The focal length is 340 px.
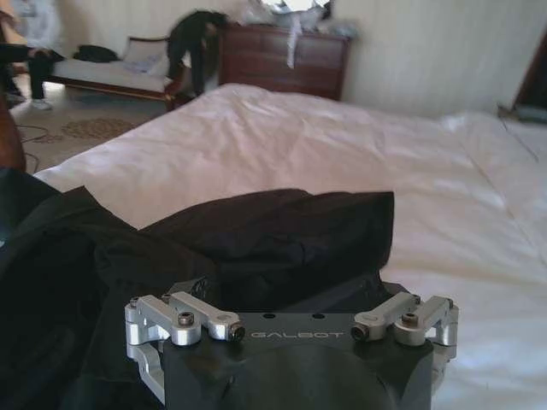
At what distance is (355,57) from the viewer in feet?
10.672

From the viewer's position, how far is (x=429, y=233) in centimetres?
63.4

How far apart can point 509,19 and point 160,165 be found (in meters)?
3.436

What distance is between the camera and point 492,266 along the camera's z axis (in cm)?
55.9

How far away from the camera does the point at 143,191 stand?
689 mm

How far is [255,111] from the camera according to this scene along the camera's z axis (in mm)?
1349

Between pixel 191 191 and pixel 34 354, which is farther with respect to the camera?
pixel 191 191

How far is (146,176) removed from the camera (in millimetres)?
741

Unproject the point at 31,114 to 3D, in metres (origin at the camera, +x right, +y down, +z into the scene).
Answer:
(-2.188, -0.861, 3.047)

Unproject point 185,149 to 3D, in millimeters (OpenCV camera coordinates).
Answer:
(-220, -151, 875)

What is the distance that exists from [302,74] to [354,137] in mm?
2061

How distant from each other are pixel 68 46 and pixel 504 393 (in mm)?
4857

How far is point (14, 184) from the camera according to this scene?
47.4cm

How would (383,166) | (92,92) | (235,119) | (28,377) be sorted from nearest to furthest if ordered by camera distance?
1. (28,377)
2. (383,166)
3. (235,119)
4. (92,92)

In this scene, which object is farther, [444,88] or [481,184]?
[444,88]

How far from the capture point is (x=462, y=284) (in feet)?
1.674

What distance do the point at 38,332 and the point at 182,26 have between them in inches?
116.82

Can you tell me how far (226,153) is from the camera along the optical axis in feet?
2.912

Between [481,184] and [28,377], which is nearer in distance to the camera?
[28,377]

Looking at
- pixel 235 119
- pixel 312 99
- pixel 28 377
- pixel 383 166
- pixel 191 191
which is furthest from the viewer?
pixel 312 99

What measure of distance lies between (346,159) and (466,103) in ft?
9.619

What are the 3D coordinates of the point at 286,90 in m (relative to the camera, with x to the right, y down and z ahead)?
(0.158, -1.073, 3.051)

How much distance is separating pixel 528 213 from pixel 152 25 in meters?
3.905
